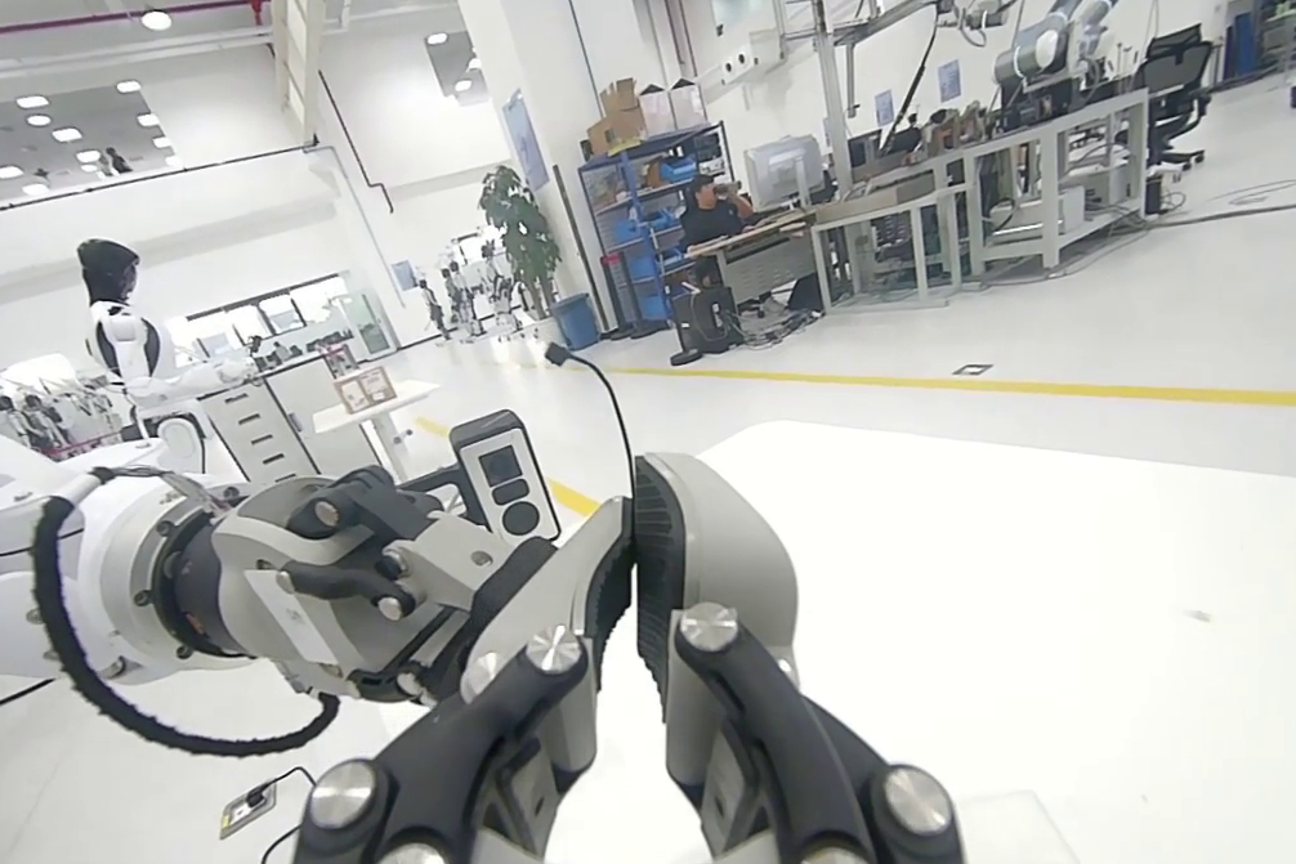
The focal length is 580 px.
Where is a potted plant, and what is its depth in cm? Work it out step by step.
Pixel: (512, 207)
Edges: (494, 171), (555, 303)
Apparent size = sqrt((555 - 494)^2 + (303 - 171)^2) = 145 px
Real size ≈ 128.7 cm
Distance = focal length * real size / apparent size = 580 * 128.7 / 145 = 514.8 cm
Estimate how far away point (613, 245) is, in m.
4.597
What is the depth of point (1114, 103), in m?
3.170
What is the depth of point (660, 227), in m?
4.457
